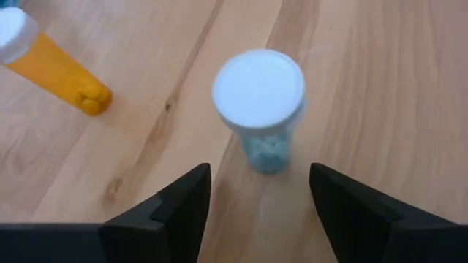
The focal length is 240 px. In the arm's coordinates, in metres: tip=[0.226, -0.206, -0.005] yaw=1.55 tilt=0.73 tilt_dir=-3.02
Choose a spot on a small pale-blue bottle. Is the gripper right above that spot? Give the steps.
Small pale-blue bottle: pixel (260, 109)
Spot straight below the gripper: (257, 175)
Offset right in the picture ≈ 0.003 m
Offset up in the picture ≈ 0.007 m
Picture right, in the arm's axes = (cos(yaw), sin(yaw)) = (cos(1.55), sin(1.55)) = (0.021, 1.000)
Picture up, in the arm's axes = (-sin(yaw), cos(yaw)) = (-1.000, 0.021)
Move = offset right × picture right + offset up × picture up = 0.003 × (0.021, 1.000) + 0.007 × (-1.000, 0.021) = (-0.007, 0.003) m
Target = tip + move = (0.226, -0.206) + (-0.007, 0.003) = (0.219, -0.203) m
Distance to move = √((-0.007)² + 0.003²) = 0.008 m
Lined up (within 0.02 m)? 0.008 < 0.02, so yes
